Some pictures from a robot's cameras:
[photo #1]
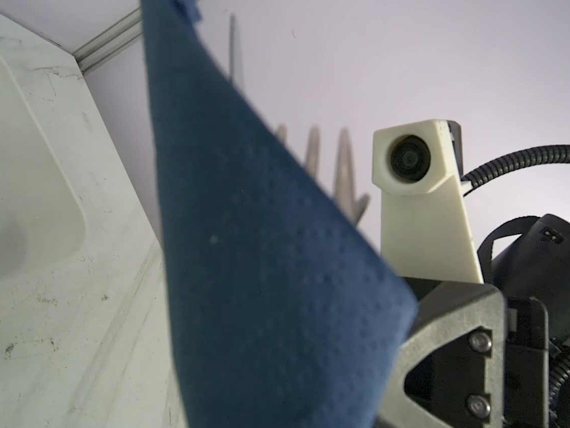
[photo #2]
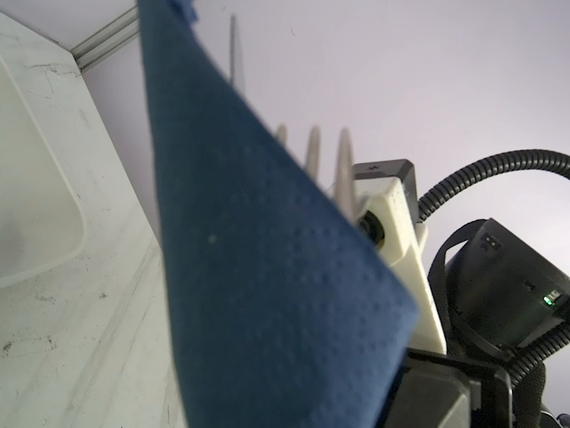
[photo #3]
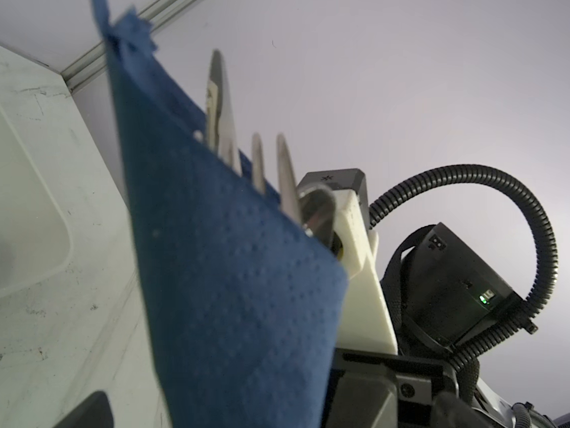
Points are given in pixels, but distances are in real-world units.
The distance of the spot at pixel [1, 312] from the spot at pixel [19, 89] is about 35 cm.
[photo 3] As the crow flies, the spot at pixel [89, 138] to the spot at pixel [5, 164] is 29 cm.
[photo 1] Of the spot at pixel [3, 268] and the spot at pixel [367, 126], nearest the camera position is the spot at pixel [3, 268].
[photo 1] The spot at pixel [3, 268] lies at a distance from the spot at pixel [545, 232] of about 43 cm.
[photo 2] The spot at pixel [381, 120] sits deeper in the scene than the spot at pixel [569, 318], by 46 cm.
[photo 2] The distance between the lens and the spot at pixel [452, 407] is 12 cm.
